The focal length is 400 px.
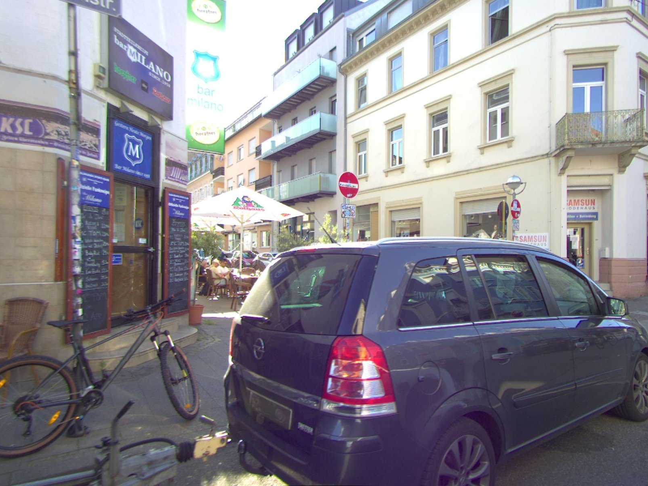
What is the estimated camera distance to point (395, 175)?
19832mm

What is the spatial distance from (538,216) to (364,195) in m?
9.90

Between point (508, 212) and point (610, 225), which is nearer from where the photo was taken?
point (508, 212)

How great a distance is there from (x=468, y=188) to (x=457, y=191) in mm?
613

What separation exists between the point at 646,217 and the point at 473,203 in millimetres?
6742

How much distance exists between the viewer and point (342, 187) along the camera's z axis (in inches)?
352

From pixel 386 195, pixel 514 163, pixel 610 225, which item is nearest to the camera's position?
pixel 610 225

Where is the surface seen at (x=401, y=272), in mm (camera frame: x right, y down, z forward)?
(453, 163, 2240)

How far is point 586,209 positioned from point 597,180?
113cm

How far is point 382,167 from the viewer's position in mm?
20532

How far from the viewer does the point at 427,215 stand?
17.9 metres

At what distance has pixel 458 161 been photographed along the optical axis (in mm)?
16599

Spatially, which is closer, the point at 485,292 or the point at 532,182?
the point at 485,292

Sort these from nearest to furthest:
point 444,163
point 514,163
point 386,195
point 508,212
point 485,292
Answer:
point 485,292 < point 508,212 < point 514,163 < point 444,163 < point 386,195

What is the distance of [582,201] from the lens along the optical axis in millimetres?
13806

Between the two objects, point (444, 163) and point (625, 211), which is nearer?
point (625, 211)

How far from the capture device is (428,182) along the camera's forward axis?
59.0 ft

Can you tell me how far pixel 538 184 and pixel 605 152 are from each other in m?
2.17

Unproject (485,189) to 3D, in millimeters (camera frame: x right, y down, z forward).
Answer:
(6391, -1989, 15379)

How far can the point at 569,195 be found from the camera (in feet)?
45.5

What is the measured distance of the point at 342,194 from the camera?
8950 mm

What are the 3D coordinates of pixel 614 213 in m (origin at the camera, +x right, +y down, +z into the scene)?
(9.60, -0.93, 12.82)

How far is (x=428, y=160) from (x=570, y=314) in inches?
609
